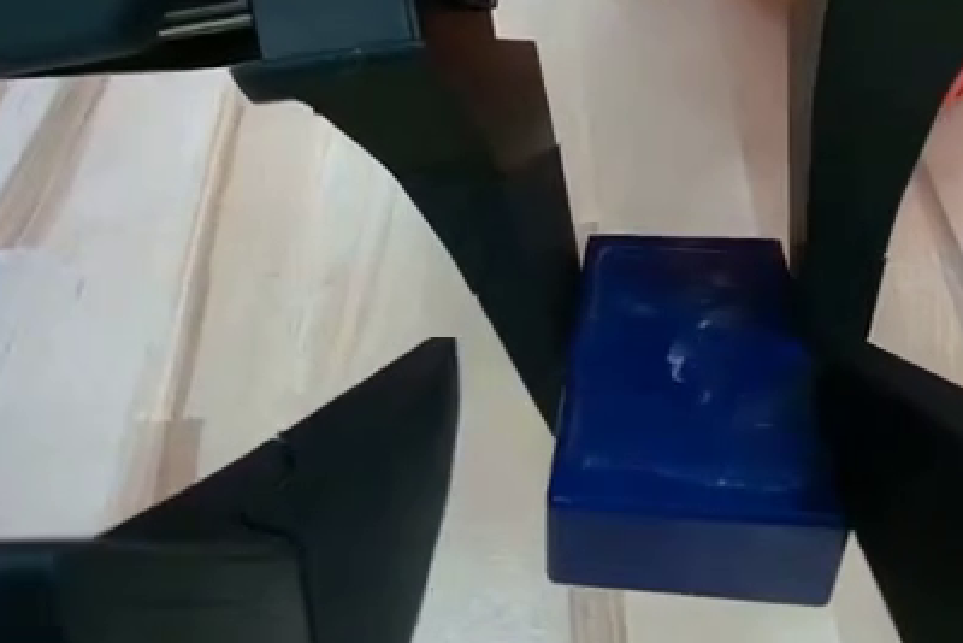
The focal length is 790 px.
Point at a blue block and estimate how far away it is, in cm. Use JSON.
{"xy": [694, 511], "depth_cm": 8.9}
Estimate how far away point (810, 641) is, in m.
0.162
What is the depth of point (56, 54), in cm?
9.7
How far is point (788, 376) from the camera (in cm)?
10.5
